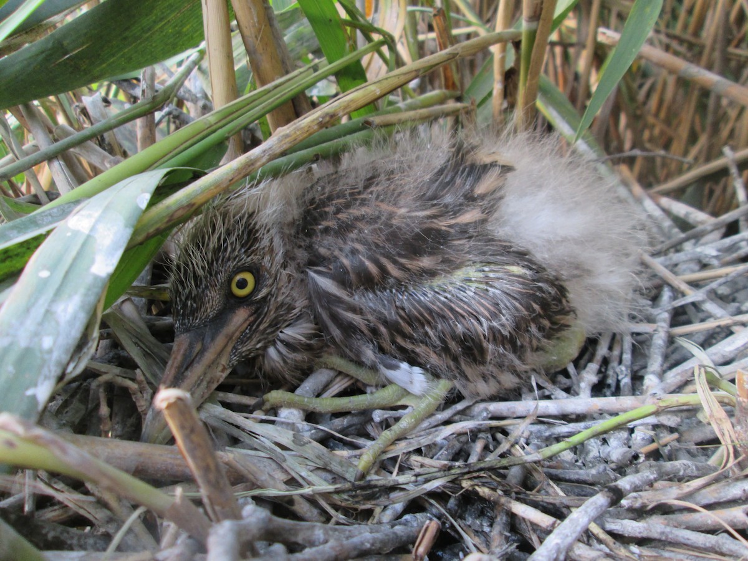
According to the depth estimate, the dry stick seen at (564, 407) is 11.3 inches from the camera.
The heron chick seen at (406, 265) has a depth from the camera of 11.6 inches.
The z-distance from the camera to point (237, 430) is 10.9 inches.
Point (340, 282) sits 12.1 inches from the camera.
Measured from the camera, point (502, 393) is 12.1 inches away.
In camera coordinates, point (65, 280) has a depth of 8.1 inches.
